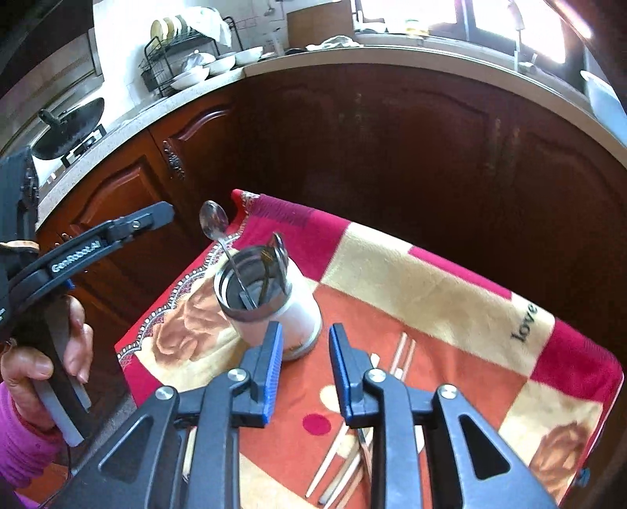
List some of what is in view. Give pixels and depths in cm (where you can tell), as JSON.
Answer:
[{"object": "patterned cloth", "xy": [450, 289], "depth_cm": 26.1}, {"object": "wok", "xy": [66, 129]}, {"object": "stone counter", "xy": [392, 58]}, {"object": "spoon", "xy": [213, 225], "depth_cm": 23.3}, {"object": "fork", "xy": [281, 255]}, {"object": "metal utensil holder", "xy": [266, 297]}]

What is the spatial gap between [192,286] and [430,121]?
643mm

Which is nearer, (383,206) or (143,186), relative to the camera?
(143,186)

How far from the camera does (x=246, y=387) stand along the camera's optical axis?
7.6 centimetres

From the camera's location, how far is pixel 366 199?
76.7 centimetres

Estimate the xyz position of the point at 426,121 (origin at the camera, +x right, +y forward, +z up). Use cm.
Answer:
(29.9, 44.3, 35.4)

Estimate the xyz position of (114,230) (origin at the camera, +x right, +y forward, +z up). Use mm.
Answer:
(-110, 107, 22)

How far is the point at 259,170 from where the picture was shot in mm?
921

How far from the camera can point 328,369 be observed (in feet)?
0.925

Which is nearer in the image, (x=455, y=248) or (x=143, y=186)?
(x=143, y=186)

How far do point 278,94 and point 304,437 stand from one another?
2.880ft

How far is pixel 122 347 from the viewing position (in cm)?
36.3

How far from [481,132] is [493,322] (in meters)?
0.430

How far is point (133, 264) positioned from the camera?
0.653 metres

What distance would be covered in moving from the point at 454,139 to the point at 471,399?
539mm

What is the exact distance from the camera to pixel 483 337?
0.229m

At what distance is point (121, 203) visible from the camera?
0.546 metres
